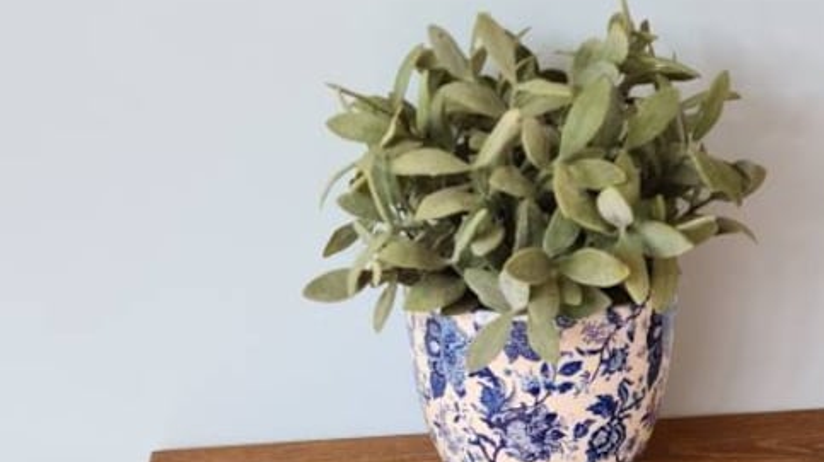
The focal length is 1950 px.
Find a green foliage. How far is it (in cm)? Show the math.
Location: (531, 181)
Endpoints: (330, 239), (756, 164)
Size in the image = √((756 - 330)² + (239 - 164)²) = 433 px
Real size ≈ 23.6 cm
Distance = focal length × real size / size in the image = 1950 × 23.6 / 433 = 106.3 cm
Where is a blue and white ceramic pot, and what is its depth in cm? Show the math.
Location: (545, 408)
Endpoints: (429, 425), (661, 391)
Size in the image = √((661 - 429)² + (425 - 391)²) = 234 px
Real size ≈ 13.3 cm
Distance = focal length × real size / size in the image = 1950 × 13.3 / 234 = 110.8 cm
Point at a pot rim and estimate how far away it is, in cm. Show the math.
Location: (524, 317)
Endpoints: (408, 317), (674, 307)
Size in the image = √((674 - 408)² + (317 - 307)²) = 266 px
Real size ≈ 14.8 cm
Distance = focal length × real size / size in the image = 1950 × 14.8 / 266 = 108.5 cm
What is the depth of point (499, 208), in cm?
106.3
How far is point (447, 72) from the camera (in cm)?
108.9
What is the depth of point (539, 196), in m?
1.053
